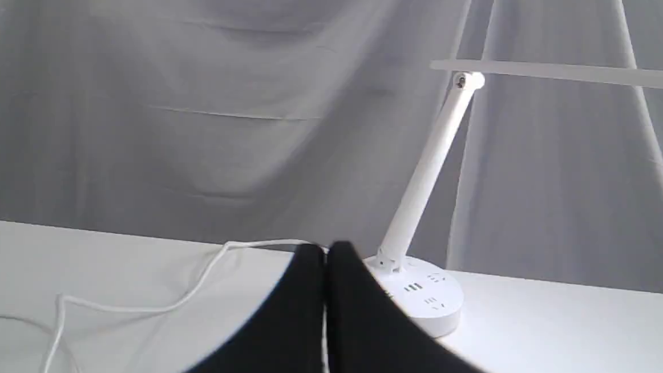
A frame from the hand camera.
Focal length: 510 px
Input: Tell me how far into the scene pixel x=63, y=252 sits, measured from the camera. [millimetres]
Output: about 705 mm
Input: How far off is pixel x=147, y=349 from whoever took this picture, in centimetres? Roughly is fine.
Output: about 56 cm
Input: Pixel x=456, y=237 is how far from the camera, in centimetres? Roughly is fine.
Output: about 155 cm
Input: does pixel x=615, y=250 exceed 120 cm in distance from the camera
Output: yes
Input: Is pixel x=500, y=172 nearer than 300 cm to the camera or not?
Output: yes
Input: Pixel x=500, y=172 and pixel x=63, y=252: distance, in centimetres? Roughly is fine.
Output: about 119 cm
